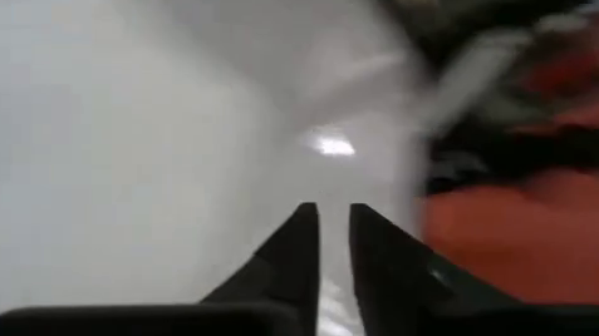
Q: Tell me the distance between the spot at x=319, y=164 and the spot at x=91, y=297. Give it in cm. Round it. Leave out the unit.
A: 17
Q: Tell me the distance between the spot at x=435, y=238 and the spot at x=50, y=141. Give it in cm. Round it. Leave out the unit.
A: 34
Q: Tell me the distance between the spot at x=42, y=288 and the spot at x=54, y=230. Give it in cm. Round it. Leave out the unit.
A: 2
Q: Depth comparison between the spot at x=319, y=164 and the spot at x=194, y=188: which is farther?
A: spot at x=319, y=164
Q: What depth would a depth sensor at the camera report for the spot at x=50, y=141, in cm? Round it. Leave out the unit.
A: 16
